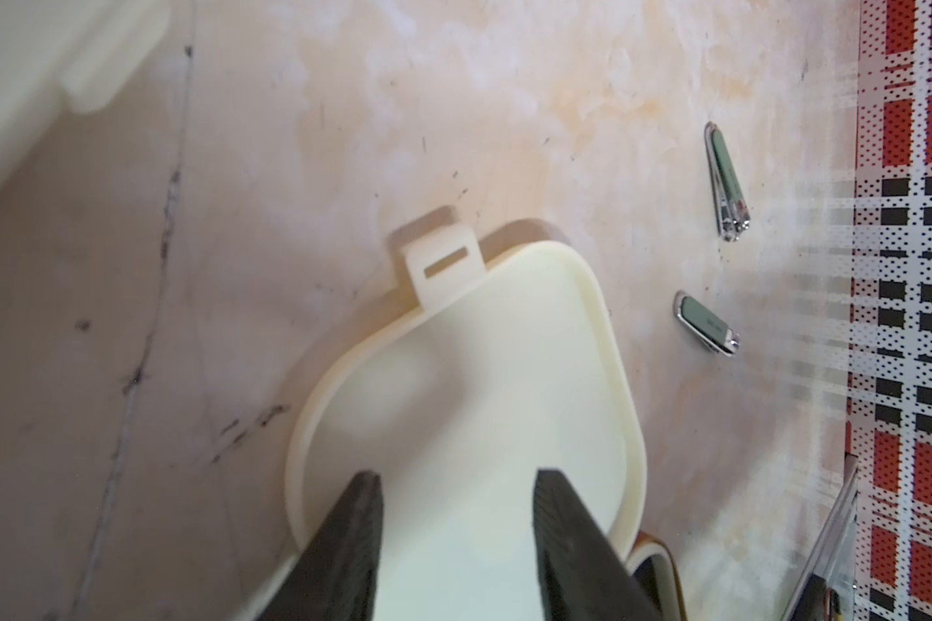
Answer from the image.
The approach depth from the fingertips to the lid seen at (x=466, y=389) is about 0.02 metres.
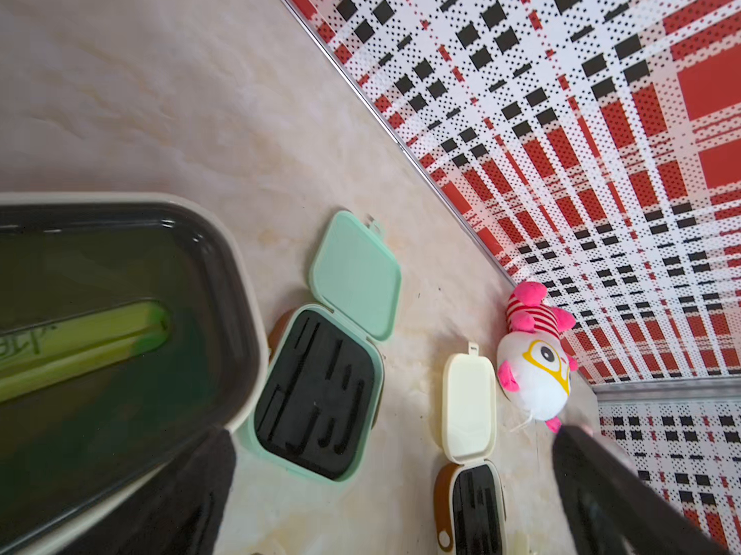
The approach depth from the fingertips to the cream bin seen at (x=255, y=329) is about 0.08 metres.
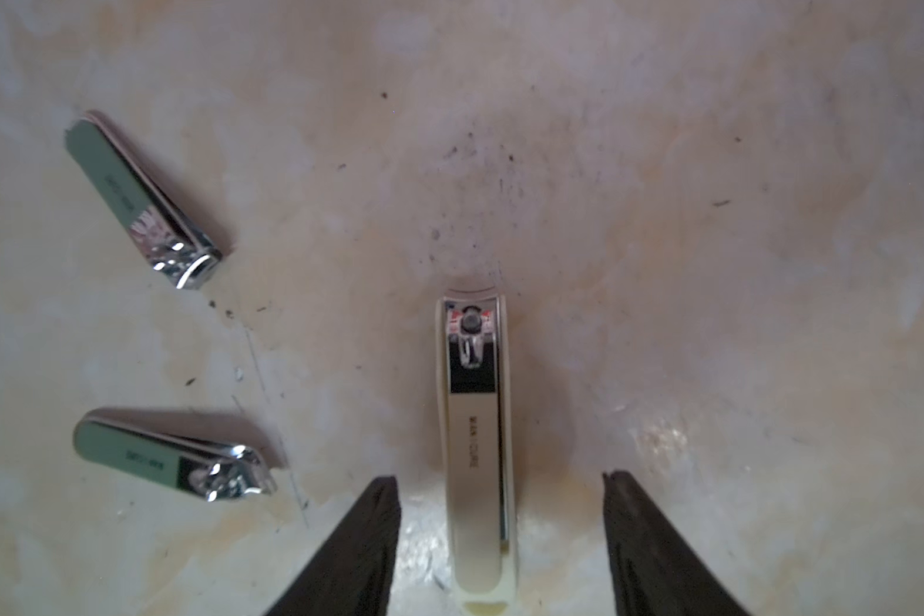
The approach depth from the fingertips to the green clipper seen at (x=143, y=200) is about 0.05 metres.
